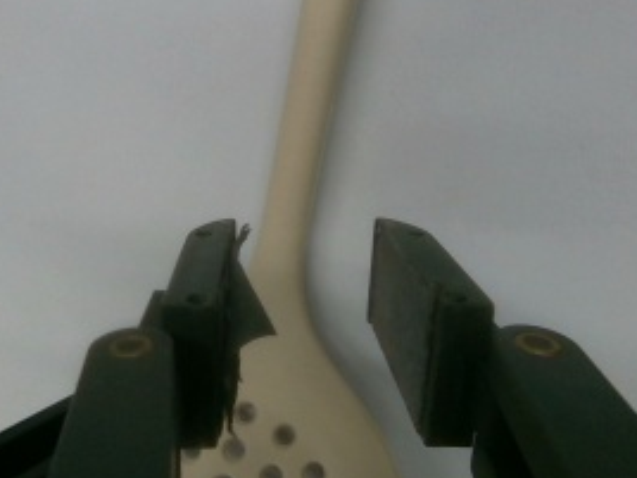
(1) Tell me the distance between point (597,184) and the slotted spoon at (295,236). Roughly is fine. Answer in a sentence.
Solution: A string stretched from point (597,184) to the slotted spoon at (295,236) would measure 8 cm.
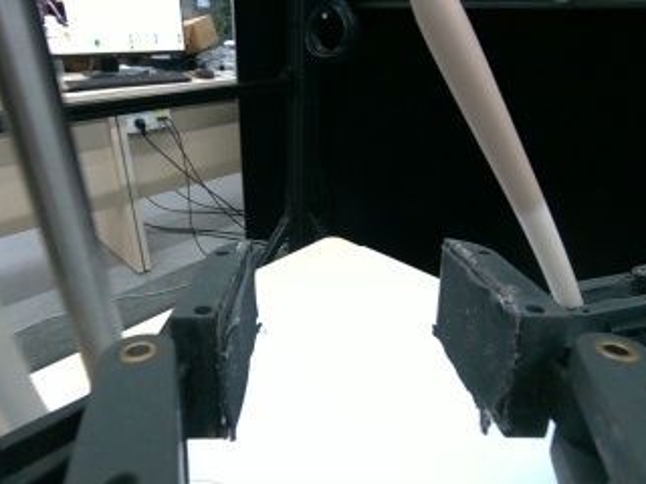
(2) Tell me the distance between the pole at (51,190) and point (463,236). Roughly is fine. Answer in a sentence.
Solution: A string stretched from the pole at (51,190) to point (463,236) would measure 125 cm.
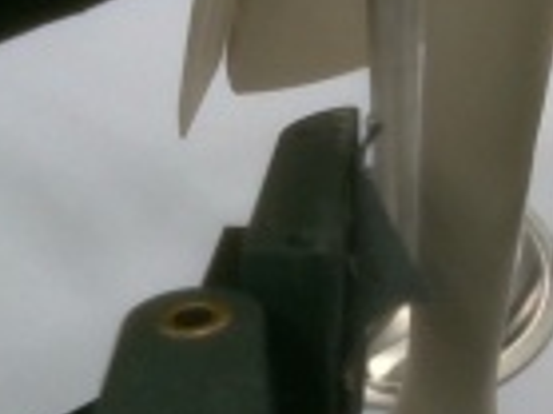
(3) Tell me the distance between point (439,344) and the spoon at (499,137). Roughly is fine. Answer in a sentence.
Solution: A string stretched from point (439,344) to the spoon at (499,137) would measure 5 cm.
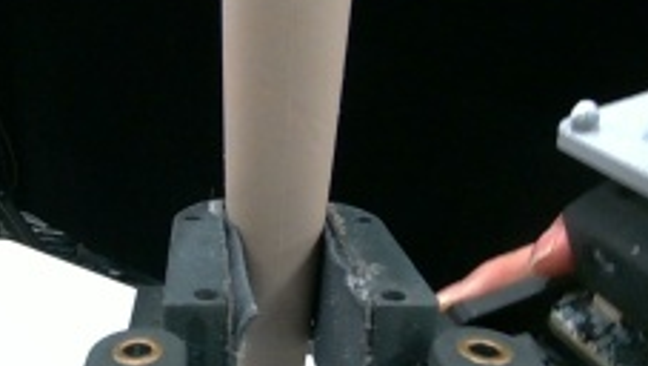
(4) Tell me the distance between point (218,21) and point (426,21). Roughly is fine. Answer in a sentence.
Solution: A string stretched from point (218,21) to point (426,21) would measure 37 cm.
